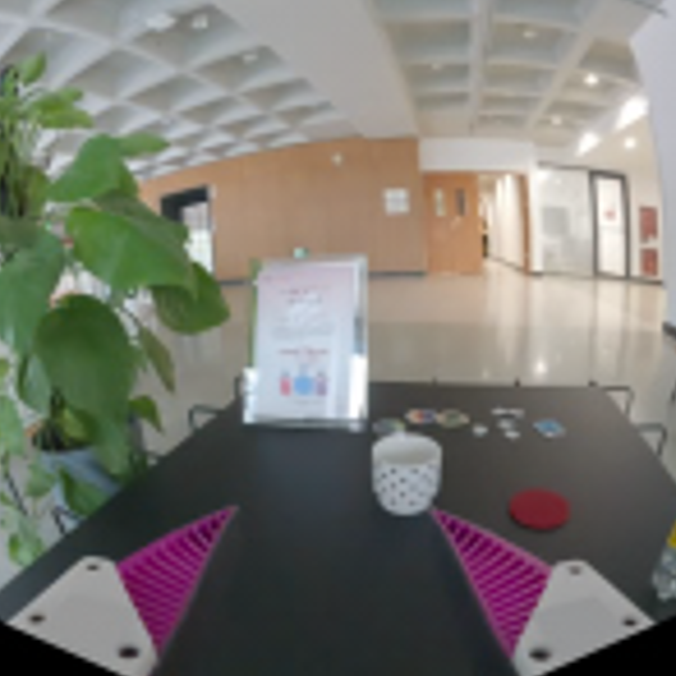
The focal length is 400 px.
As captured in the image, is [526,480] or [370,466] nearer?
[526,480]

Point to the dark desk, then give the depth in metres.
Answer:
(301, 609), 0.334 metres

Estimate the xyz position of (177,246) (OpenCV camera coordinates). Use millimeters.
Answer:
(-269, -158, 628)

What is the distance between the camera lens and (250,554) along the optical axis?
16.48 inches

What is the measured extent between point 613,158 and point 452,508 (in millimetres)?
7718

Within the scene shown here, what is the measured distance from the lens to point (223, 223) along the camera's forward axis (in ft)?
25.008

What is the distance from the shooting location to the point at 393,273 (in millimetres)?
7175

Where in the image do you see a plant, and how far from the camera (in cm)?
(48, 287), 43.7 cm

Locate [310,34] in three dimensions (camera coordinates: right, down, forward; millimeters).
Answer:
(-241, -2867, 2953)

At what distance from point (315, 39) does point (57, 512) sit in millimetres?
4075

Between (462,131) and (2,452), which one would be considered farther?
(462,131)

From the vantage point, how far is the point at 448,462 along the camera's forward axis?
60.8 centimetres

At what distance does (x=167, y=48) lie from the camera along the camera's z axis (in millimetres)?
3053

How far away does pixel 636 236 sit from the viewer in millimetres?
5471

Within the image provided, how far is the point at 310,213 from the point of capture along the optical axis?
726.7cm

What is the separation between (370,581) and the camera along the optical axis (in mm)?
372

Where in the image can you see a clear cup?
(406, 471)

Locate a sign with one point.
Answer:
[310,338]

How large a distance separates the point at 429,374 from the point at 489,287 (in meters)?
3.725

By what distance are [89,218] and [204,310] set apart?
408 mm

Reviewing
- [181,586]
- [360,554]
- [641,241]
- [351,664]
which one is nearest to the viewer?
[181,586]
